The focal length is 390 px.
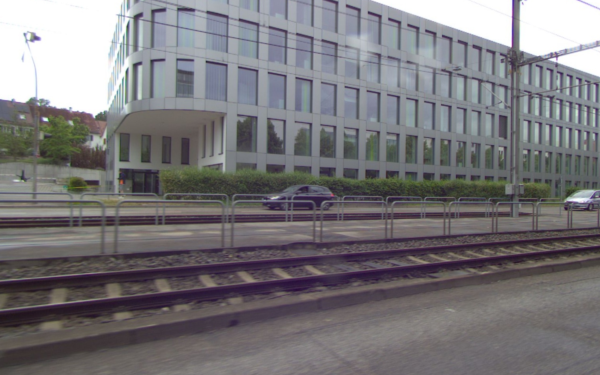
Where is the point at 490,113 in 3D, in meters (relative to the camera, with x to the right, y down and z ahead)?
(22.32, -8.29, 45.49)

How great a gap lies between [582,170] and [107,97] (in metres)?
65.9

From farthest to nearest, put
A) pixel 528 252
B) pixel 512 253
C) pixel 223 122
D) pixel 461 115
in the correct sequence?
pixel 461 115, pixel 223 122, pixel 512 253, pixel 528 252

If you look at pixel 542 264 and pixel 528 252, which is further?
pixel 528 252

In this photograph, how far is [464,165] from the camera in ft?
141

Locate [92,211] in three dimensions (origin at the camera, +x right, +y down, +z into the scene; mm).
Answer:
(-8724, 968, 16346)

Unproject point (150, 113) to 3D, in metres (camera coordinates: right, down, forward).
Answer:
(-11.70, -5.56, 30.48)

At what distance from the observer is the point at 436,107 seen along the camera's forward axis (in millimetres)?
40456

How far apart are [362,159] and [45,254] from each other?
1220 inches

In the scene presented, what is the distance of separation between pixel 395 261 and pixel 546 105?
54838 millimetres

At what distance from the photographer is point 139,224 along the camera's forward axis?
11.3m

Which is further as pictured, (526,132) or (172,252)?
(526,132)

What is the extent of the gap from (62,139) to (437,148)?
52.9m

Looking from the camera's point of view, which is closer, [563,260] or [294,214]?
[563,260]

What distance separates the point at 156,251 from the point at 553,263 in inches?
290

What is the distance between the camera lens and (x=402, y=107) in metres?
38.0

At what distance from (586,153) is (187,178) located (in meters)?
59.2

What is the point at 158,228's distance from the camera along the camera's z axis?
10670 mm

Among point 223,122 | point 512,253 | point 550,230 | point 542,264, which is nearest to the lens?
point 542,264

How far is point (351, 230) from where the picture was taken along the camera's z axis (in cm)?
1102

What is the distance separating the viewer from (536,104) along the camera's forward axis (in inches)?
1996

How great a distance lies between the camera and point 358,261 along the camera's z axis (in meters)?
8.04

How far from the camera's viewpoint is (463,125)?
42965 mm
